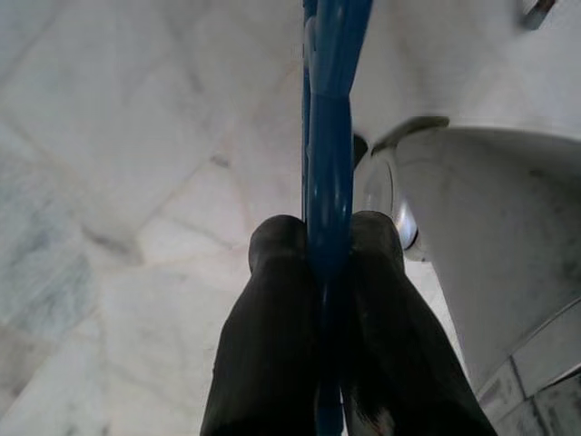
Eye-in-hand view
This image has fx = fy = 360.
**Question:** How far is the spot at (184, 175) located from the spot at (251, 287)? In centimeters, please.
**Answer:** Roughly 56.9 cm in a straight line.

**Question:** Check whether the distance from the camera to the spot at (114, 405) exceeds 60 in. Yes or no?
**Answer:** No

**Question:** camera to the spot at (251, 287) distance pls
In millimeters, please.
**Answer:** Looks like 70 mm.

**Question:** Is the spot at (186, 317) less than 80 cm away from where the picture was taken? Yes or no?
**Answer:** Yes

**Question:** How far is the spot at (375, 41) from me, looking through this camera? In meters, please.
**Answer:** 0.539 m or so.

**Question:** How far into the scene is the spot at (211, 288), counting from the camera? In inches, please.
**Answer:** The camera is 25.8 in from the spot at (211, 288).

